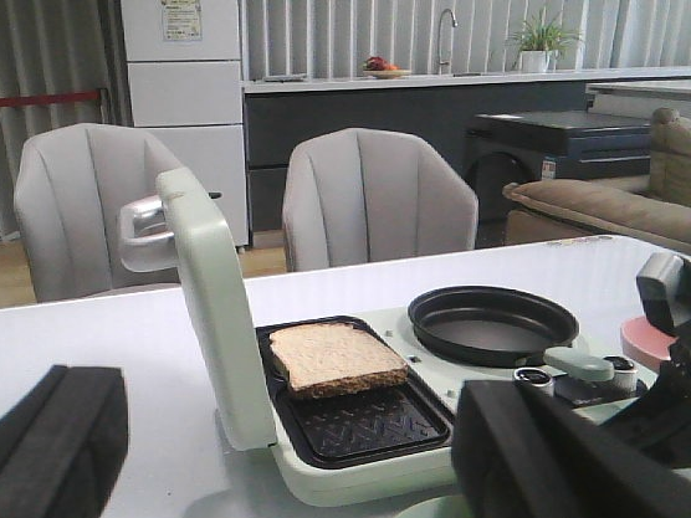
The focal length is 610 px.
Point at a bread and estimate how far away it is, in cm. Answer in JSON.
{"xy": [324, 359], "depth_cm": 55.6}
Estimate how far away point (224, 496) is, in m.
0.49
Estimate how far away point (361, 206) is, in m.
1.51
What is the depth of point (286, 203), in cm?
139.3
